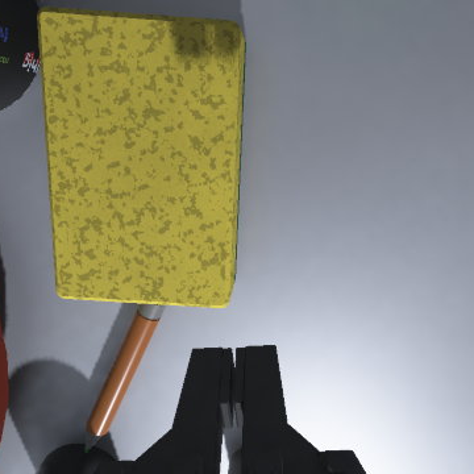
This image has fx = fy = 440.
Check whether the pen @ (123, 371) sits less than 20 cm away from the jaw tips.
Yep
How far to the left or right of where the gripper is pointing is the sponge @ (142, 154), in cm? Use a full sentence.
The lateral move that lines the hand up with the sponge @ (142, 154) is 3.3 cm to the left.
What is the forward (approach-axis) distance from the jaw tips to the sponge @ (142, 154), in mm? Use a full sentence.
The forward offset of the sponge @ (142, 154) from the gripper's fingertips along the gripper's pointing direction is 65 mm.
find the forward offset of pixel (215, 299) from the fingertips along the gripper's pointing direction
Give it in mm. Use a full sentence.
The remaining forward travel before the fingers are even with pixel (215, 299) is 44 mm.
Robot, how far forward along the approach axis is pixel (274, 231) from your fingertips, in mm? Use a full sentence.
Depth-wise, along the approach, pixel (274, 231) lies in front of the fingers by 77 mm.
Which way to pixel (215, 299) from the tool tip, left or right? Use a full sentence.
With the gripper as reference, pixel (215, 299) sits to the left.
